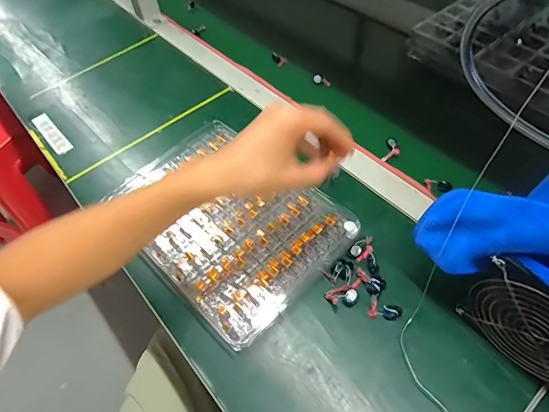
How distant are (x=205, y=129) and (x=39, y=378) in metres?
0.995

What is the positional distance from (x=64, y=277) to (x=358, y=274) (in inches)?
11.54

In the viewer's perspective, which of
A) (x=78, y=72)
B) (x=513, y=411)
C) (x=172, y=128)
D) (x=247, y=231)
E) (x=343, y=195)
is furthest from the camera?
(x=78, y=72)

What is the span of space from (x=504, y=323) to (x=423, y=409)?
0.350 ft

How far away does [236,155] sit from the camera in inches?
13.32

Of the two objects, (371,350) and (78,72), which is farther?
(78,72)

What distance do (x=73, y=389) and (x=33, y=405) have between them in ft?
0.335

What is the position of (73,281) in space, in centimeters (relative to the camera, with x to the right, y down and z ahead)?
(-18.5, 7.0, 35.7)

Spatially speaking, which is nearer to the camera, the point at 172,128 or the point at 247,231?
the point at 247,231

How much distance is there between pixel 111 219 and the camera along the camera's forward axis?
13.37 inches

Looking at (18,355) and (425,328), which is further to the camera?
(18,355)

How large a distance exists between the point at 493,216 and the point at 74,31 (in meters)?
0.898

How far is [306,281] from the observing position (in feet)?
1.408

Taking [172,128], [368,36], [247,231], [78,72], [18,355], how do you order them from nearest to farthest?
[247,231] → [172,128] → [78,72] → [18,355] → [368,36]

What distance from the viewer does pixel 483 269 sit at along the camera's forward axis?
32.9cm

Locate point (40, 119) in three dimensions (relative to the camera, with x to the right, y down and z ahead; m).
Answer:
(-0.387, -0.143, 0.641)

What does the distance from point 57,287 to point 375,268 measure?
0.321m

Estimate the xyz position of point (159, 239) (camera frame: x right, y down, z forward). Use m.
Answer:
(-0.134, 0.039, 0.452)

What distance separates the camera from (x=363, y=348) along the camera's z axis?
392mm

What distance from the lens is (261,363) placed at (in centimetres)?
38.7

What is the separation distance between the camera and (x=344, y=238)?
441 millimetres

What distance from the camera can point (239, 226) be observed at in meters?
0.457

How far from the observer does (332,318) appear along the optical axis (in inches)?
16.20
